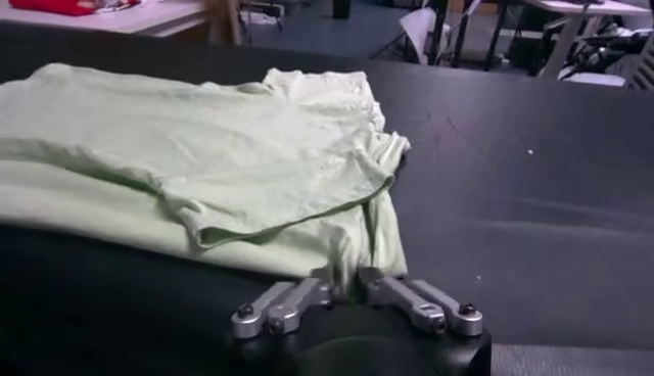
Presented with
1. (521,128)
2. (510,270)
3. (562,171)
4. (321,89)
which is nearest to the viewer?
(510,270)

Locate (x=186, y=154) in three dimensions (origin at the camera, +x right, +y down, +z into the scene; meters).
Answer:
(-0.146, -0.039, 0.342)

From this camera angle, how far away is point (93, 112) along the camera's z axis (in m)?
0.416

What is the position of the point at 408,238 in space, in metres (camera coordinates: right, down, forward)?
(0.065, 0.037, 0.278)

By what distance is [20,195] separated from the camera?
0.280 meters

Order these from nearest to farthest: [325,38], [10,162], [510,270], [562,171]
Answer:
1. [510,270]
2. [10,162]
3. [562,171]
4. [325,38]

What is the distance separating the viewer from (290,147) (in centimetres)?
36.1

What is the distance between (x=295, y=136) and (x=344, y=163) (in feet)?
0.267

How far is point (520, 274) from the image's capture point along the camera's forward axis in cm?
25.2

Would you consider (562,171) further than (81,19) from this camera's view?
No

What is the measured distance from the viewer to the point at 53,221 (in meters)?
0.263

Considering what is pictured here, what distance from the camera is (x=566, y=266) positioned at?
0.850 feet

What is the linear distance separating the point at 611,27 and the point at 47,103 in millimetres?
2147

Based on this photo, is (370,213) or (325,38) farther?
(325,38)

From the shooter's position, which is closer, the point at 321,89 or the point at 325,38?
the point at 321,89

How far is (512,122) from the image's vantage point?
17.85 inches

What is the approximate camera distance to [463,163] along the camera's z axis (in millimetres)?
369

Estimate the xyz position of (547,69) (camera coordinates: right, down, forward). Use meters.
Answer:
(0.964, -0.545, 1.471)

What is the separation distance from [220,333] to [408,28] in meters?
3.173

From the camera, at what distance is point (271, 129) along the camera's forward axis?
1.287 feet

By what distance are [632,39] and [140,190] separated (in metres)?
1.615

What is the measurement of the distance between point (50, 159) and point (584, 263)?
0.483m

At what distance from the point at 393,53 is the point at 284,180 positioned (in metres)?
3.500
